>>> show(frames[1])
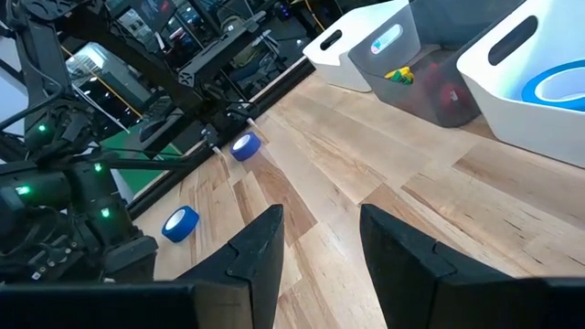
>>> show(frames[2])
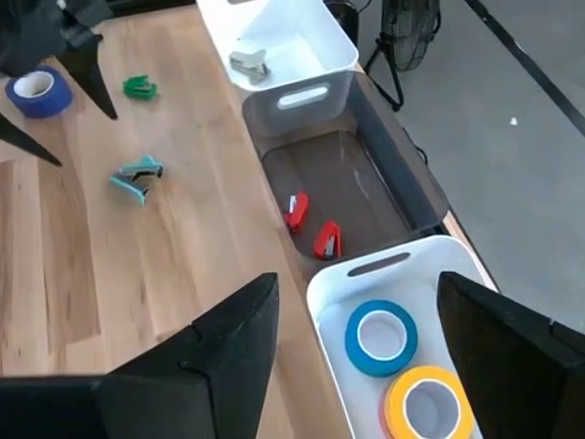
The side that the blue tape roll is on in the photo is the right.
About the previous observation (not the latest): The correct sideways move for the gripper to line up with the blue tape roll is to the left.
